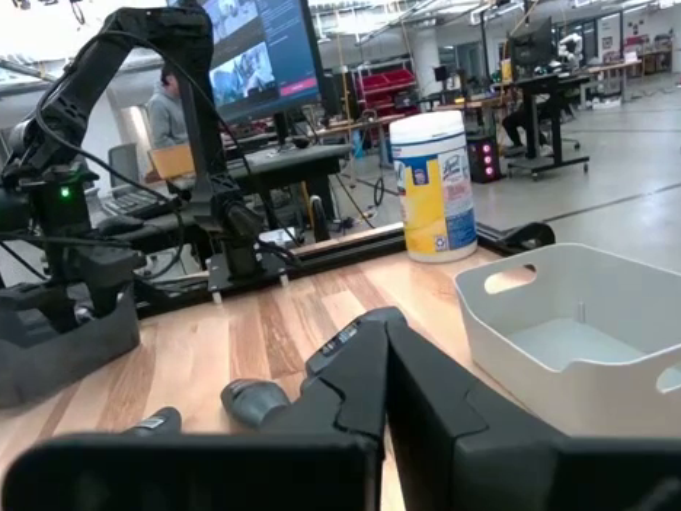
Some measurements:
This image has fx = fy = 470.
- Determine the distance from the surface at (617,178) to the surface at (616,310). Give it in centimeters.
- About 378.2 cm.
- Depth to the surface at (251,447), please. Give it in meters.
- About 0.035 m.
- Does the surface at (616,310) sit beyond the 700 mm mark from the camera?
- Nope.
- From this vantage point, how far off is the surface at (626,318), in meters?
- About 0.412 m.
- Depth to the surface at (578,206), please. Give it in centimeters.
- About 318.3 cm.
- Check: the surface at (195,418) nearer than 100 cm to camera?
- Yep.
